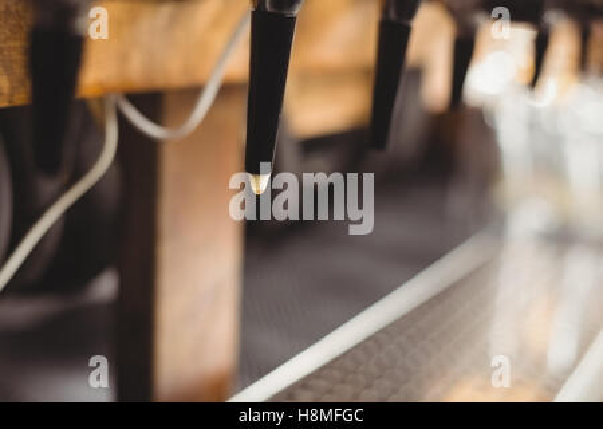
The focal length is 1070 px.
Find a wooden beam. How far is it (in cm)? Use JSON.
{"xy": [181, 255], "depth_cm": 131.3}
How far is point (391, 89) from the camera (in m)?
0.893
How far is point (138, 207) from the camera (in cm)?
128.1
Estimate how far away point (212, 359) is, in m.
1.394
